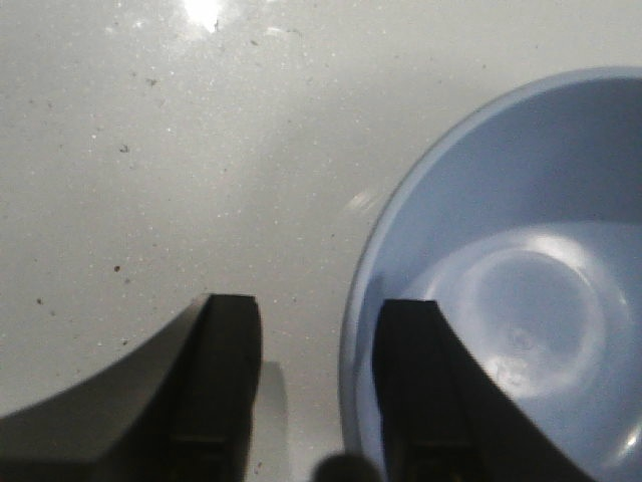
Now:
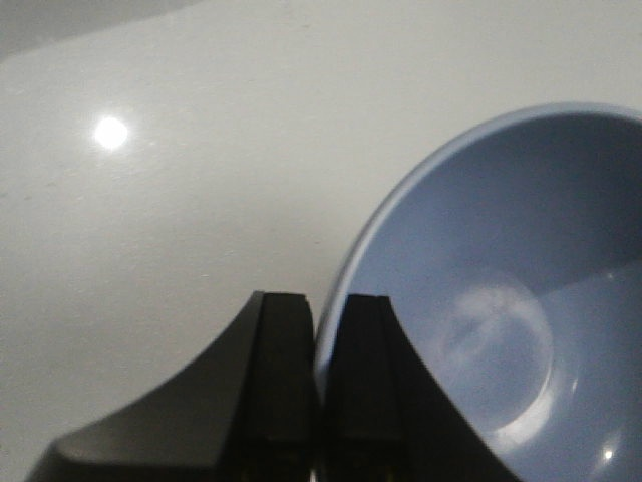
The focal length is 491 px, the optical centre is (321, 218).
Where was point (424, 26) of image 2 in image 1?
out of view
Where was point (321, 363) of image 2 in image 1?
moved
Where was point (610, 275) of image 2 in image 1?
out of view
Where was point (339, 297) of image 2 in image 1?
moved
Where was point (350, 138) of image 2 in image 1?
out of view
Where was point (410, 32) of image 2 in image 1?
out of view
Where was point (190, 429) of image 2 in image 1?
on the gripper
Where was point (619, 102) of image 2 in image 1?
out of view
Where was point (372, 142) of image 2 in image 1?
out of view
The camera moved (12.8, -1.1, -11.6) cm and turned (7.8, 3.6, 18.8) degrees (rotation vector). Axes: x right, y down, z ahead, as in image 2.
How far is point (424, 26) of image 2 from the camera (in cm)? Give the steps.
Same point in image 1: out of view, so can't triangulate
Estimated depth ≈ 34.2 cm
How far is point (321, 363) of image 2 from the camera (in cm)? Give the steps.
Same point in image 1: it moved, so can't triangulate
Estimated depth ≈ 9.6 cm
